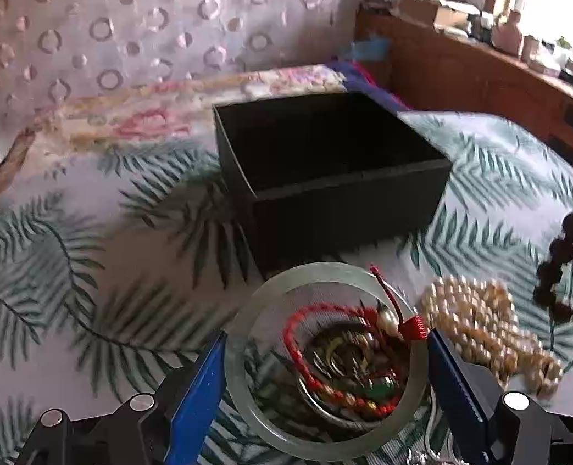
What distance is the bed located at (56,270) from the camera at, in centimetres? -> 19.8
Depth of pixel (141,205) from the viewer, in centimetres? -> 24.6
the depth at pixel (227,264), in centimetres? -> 20.3
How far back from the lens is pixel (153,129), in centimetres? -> 96.0
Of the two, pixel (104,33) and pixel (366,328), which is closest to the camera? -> pixel (366,328)
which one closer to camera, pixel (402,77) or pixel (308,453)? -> pixel (308,453)
